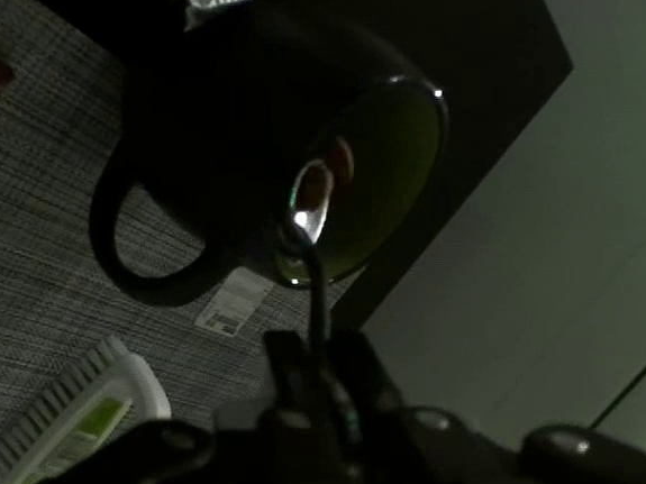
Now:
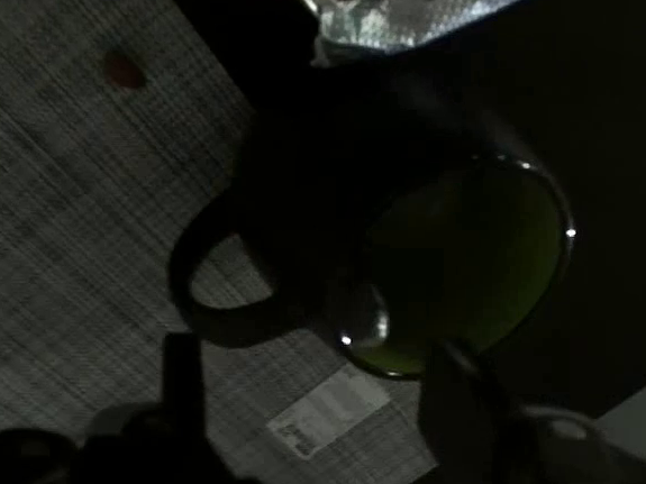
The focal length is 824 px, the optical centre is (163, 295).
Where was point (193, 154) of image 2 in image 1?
[72, 121]
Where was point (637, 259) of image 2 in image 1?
[464, 71]
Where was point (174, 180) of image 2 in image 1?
[61, 150]
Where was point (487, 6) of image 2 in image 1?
out of view
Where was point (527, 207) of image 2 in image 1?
[407, 110]
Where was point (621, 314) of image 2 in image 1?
[459, 121]
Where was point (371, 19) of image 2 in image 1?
out of view
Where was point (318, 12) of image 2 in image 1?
out of view
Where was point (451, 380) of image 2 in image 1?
on the gripper
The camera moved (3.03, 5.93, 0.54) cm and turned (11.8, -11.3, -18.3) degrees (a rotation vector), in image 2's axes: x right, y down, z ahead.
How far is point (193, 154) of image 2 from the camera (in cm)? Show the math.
Same point in image 1: (72, 121)
Lens distortion: small
With the camera's turn undone = (72, 121) rotated by (-11.8, 11.3, 18.3) degrees = (265, 297)
Shift in y = 297 - 154 = 143 px
Pixels from centre = 297 - 295 = 2 px
Depth = (focal length * move down - pixels from centre * move ahead) / shift = (824 * 5.93 - 2 * 0.54) / 143 = (4886.32 - 1.08) / 143 = 4885.24 / 143 = 34.2 cm
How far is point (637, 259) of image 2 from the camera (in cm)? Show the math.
Same point in image 1: (464, 71)
Lens distortion: small
With the camera's turn undone = (464, 71) rotated by (-11.8, 11.3, 18.3) degrees = (688, 370)
Shift in y = 370 - 259 = 111 px
Pixels from centre = 370 - 295 = 75 px
Depth = (focal length * move down - pixels from centre * move ahead) / shift = (824 * 5.93 - 75 * 0.54) / 111 = (4886.32 - 40.5) / 111 = 4845.82 / 111 = 43.7 cm
